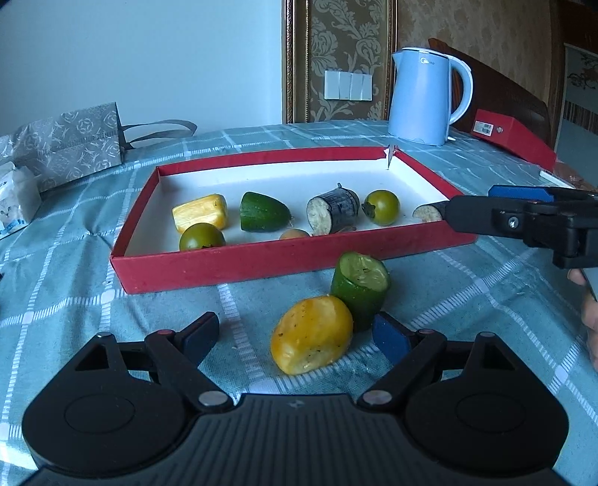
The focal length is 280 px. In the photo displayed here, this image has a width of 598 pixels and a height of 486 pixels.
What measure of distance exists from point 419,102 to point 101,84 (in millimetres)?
793

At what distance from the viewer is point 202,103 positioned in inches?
25.91

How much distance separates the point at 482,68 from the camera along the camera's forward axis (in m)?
0.916

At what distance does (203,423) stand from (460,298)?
189 millimetres

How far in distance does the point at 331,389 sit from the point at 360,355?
27mm

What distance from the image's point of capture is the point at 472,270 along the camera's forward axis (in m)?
0.203

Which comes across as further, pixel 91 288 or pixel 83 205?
pixel 83 205

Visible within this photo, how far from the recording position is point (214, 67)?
0.613 metres

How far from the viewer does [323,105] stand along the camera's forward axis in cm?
74.0

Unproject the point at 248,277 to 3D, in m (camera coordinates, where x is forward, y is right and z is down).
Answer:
(0.190, -0.033, 0.019)

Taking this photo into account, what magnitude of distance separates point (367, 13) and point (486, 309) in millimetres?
895

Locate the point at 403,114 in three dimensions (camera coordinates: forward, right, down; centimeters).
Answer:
(56.5, 24.9, -31.3)

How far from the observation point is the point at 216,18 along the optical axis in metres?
0.532

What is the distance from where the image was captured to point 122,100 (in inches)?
21.73

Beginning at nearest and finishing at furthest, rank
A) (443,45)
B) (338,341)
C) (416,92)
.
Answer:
1. (338,341)
2. (416,92)
3. (443,45)

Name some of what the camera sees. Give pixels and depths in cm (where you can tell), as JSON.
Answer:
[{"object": "red tray", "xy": [262, 262], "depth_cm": 18.3}, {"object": "yellow chunk", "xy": [201, 218]}, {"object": "blue kettle", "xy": [426, 97], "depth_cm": 51.9}, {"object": "red box", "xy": [516, 137], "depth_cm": 56.9}, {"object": "yellow fruit", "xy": [312, 335], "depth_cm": 13.0}]

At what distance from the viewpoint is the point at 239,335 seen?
0.157 m

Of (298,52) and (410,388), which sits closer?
(410,388)
